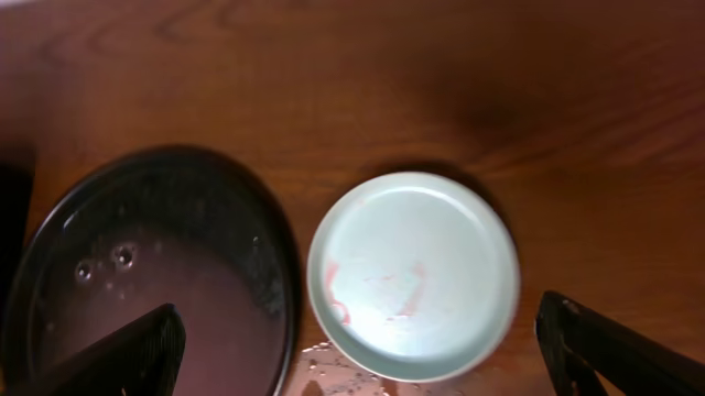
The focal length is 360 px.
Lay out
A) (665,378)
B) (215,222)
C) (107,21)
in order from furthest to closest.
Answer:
1. (107,21)
2. (215,222)
3. (665,378)

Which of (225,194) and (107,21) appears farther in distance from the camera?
(107,21)

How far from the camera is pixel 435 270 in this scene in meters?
0.340

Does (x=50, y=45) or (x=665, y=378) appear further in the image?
(x=50, y=45)

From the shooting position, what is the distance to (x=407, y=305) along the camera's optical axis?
13.39 inches

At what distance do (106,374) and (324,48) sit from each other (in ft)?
1.355

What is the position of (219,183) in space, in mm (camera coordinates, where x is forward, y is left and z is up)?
(407, 147, 15)

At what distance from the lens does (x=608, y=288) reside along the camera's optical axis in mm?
313

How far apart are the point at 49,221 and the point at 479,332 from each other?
1.677 feet

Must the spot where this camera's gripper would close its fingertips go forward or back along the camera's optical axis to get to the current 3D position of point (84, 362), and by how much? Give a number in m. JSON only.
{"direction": "back", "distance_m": 0.030}

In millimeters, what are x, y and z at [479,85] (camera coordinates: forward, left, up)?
(376, -138, 118)

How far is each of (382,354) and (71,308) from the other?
37.1cm

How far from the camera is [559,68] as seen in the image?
36.2 centimetres

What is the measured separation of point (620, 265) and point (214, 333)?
398 millimetres

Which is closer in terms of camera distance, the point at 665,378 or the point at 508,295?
the point at 665,378

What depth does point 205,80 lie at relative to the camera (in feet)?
1.476

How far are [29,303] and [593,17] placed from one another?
0.718 meters

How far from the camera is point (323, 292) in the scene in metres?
0.353

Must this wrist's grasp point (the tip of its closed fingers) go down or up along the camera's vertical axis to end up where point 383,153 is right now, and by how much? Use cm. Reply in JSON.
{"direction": "up", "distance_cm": 8.1}

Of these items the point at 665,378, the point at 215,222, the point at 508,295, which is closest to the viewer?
the point at 665,378

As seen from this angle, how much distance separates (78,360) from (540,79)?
41.5cm

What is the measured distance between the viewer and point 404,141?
380 mm

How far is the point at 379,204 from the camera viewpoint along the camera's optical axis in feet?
1.156

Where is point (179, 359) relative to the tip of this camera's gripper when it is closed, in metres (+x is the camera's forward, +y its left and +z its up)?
(0.000, 0.045, -0.009)

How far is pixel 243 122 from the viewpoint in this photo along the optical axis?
42.5 centimetres

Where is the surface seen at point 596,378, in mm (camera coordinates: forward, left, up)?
(81, -57, -42)

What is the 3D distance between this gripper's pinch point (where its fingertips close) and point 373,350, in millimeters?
269
